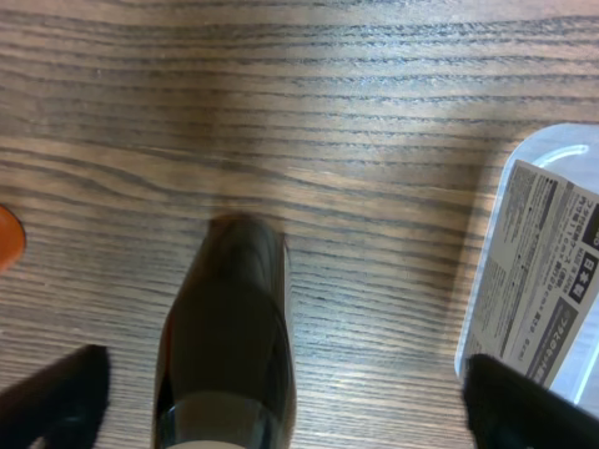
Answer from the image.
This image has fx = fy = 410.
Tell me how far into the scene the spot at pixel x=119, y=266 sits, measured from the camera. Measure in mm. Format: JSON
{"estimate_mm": 154}
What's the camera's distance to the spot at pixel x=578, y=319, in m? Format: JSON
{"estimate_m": 0.094}
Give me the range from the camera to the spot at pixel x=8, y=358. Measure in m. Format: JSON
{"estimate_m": 0.167}
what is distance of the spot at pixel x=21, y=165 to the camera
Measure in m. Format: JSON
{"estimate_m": 0.140}
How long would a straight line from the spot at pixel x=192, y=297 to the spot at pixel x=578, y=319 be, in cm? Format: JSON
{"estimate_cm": 9.1}
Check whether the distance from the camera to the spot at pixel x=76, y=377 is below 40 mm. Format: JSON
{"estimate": false}
